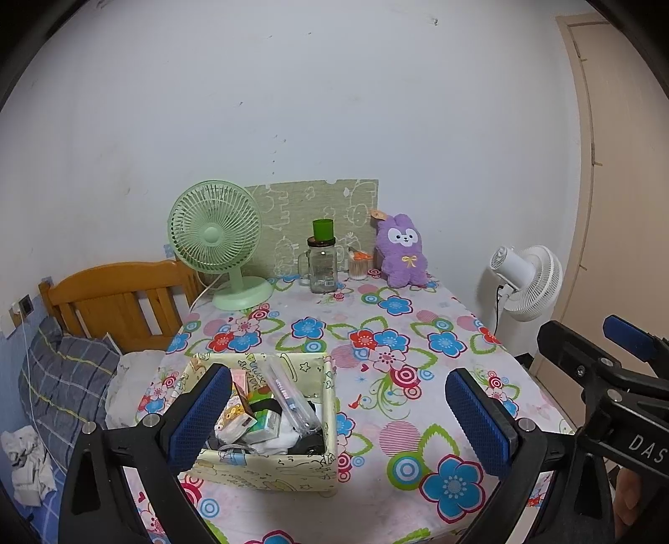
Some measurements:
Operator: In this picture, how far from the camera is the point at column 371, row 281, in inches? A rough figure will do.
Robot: It's 29 in away.
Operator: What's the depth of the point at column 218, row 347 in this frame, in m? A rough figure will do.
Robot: Close to 0.49 m.
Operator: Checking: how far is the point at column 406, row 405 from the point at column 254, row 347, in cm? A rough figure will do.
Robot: approx 31 cm
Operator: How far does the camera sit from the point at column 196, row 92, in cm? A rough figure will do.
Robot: Roughly 49 cm from the viewpoint.
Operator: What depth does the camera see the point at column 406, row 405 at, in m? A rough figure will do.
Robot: Around 0.35 m.
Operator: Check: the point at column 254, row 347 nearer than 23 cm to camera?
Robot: no
